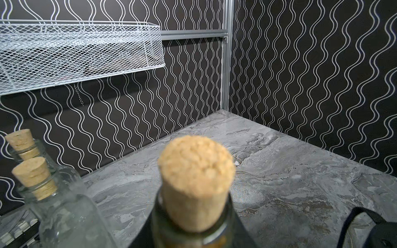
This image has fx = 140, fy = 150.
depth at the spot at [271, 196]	38.1 centimetres
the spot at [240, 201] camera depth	37.7 centimetres
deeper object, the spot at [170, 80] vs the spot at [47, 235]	The spot at [170, 80]
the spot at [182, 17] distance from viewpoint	57.4 centimetres
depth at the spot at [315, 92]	52.9 centimetres
